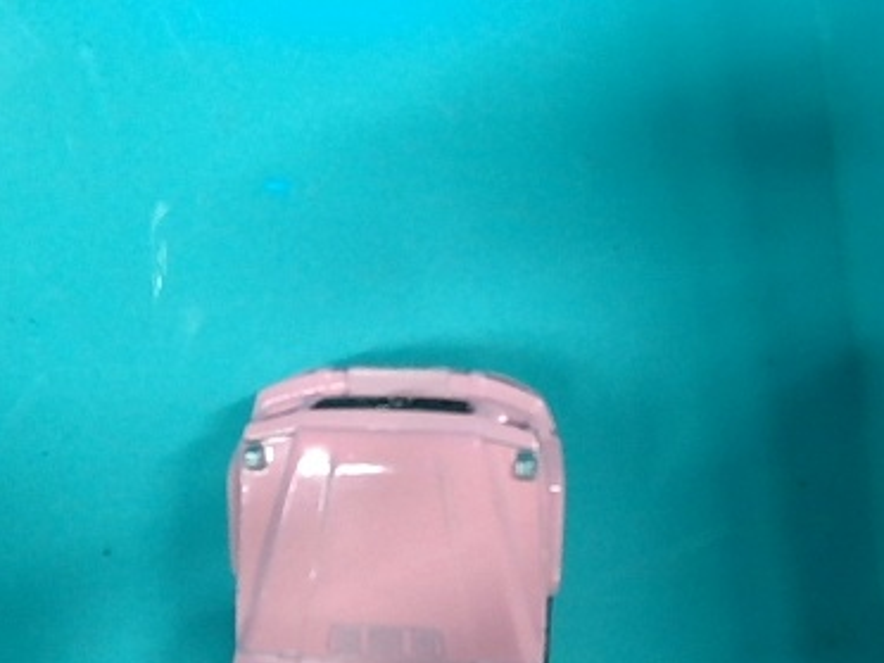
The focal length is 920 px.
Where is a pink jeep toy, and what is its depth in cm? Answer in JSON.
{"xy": [393, 493], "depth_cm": 13.4}
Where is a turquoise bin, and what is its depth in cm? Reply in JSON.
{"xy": [799, 155], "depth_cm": 16.2}
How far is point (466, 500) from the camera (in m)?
0.135
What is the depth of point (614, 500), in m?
0.175
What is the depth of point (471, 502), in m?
0.135
